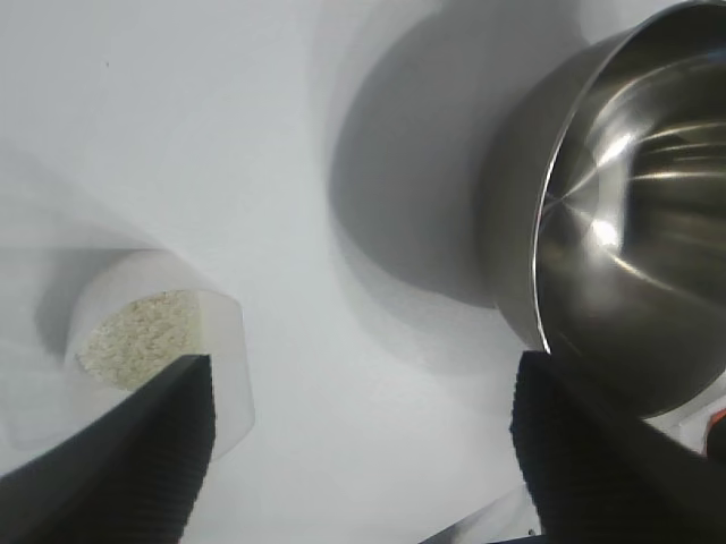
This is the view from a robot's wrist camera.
1. Compared with the spot at (x=428, y=365), is the rice at pixel (x=142, y=336) farther from the camera?
No
2. The spot at (x=270, y=35) is how far from the camera?
28.4 centimeters
3. Which object has the greater depth, the spot at (x=501, y=124) or the spot at (x=95, y=298)?
The spot at (x=501, y=124)
